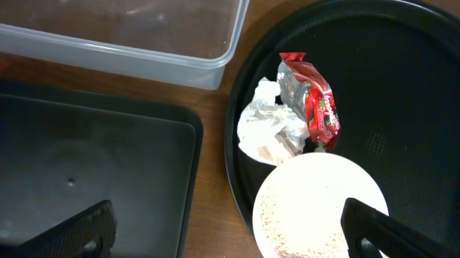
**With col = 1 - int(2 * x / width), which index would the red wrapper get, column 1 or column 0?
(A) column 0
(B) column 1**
A

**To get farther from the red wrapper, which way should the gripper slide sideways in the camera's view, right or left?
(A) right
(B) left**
B

